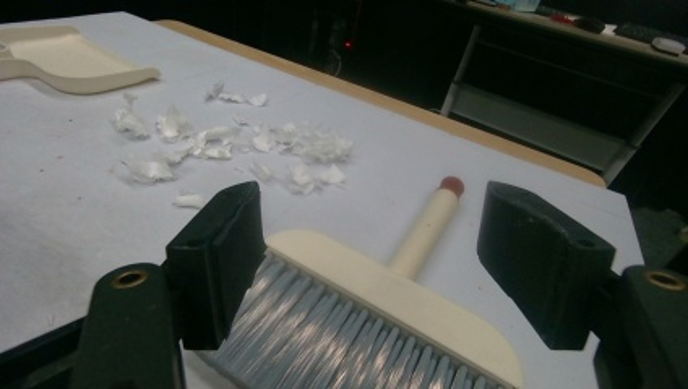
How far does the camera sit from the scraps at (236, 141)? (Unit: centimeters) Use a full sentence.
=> In camera coordinates, the scraps at (236, 141) has a depth of 34.5 centimeters.
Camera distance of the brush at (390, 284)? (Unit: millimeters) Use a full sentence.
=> Looking through the camera, the brush at (390, 284) is about 224 millimeters away.
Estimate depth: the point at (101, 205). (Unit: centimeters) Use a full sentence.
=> The camera sees the point at (101, 205) at a depth of 25.0 centimeters.
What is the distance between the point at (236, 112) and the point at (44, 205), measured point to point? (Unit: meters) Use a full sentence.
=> In the real scene, the point at (236, 112) and the point at (44, 205) are separated by 0.202 meters, point to point.
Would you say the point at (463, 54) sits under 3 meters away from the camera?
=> yes
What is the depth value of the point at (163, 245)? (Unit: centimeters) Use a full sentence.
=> The z-distance from the camera to the point at (163, 245) is 23.2 centimeters.
